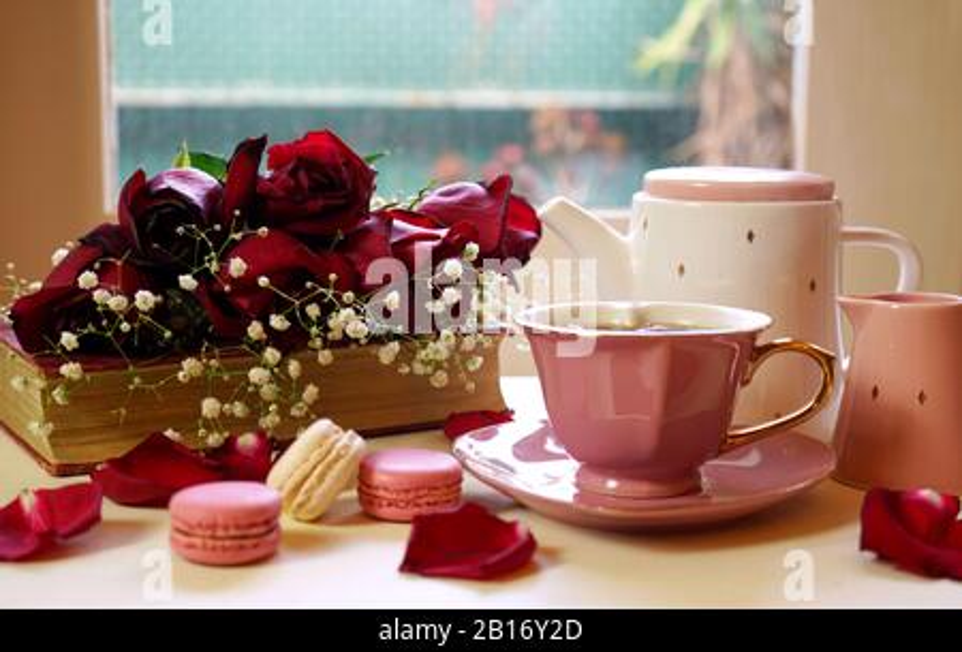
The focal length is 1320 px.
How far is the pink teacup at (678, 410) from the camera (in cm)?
61.3
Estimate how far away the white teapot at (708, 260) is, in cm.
74.3
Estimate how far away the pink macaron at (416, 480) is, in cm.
63.6
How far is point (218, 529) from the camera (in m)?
0.57
